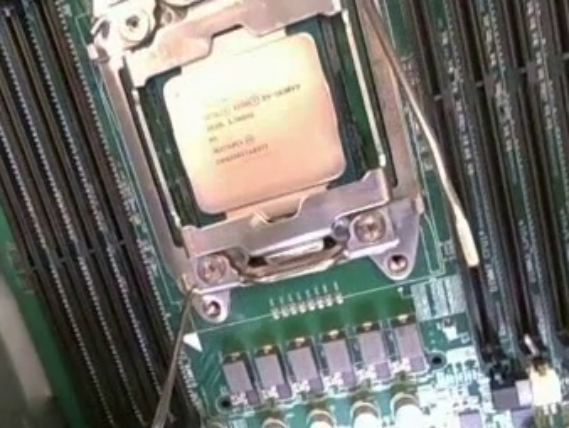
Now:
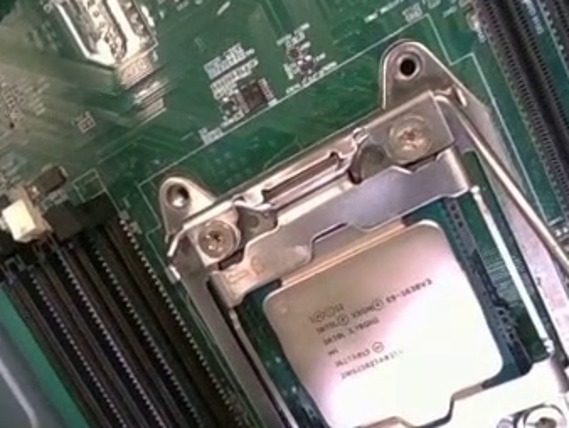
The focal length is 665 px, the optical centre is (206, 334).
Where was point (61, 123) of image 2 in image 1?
out of view
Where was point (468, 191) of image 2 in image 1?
[340, 12]
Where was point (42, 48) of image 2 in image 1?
out of view
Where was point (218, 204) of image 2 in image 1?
out of view
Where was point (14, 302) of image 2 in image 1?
out of view
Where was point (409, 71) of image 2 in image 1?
out of view
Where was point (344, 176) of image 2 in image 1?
out of view
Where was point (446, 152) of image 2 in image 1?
out of view
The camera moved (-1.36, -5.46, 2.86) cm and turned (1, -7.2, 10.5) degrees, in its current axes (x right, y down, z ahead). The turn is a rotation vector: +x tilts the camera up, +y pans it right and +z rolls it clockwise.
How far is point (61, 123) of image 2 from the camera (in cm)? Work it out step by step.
Match in image 1: out of view, so can't triangulate
Depth by eye ≈ 15.5 cm
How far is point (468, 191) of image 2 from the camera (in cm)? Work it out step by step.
Match in image 1: (340, 12)
Lens distortion: small
Without the rotation = (340, 12) rotated by (-1, 7.2, -10.5) degrees = (365, -10)
Parallax in y = -10 − 191 = -201 px
Pixels from centre = -10 − 334 = -344 px
Depth = (focal length × move down − pixels from centre × move ahead) ÷ parallax = (665 × (-5.46) − (-344) × 2.86) ÷ (-201) = (-3630.9 − (-983.84)) ÷ (-201) = -2647.06 ÷ (-201) = 13.2 cm
